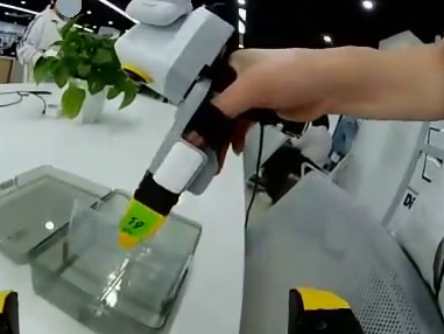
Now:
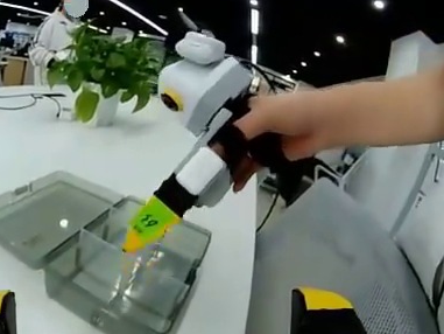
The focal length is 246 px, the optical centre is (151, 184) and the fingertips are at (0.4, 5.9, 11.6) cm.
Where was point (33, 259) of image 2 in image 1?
[18, 254]
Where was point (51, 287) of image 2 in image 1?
[39, 283]
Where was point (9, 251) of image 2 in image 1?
out of view
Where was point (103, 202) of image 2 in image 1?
[90, 196]
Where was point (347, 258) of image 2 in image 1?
[336, 253]
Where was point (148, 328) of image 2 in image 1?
[141, 324]
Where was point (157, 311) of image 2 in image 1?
[150, 306]
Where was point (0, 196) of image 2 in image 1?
out of view
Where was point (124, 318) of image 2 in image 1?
[115, 314]
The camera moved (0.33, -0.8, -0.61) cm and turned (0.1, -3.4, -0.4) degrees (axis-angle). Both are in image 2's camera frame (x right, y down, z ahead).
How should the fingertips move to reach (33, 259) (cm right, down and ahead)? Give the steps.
Same point in image 1: (18, 254)
Lens distortion: too large to triangulate
Estimated depth ≈ 18.3 cm
Right of the camera ≈ -9.9 cm
Down from the camera ≈ 6.3 cm
From the fingertips = (right, down, depth) - fingertips = (-9.9, 6.3, 18.3) - (0.4, 5.9, 11.6) = (-10.3, 0.4, 6.7) cm
Between the fingers? no
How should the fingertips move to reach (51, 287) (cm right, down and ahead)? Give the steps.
Same point in image 1: (39, 283)
Lens distortion: too large to triangulate
Estimated depth ≈ 18.7 cm
Right of the camera ≈ -8.6 cm
Down from the camera ≈ 8.9 cm
From the fingertips = (right, down, depth) - fingertips = (-8.6, 8.9, 18.7) - (0.4, 5.9, 11.6) = (-9.0, 3.0, 7.1) cm
Between the fingers? no
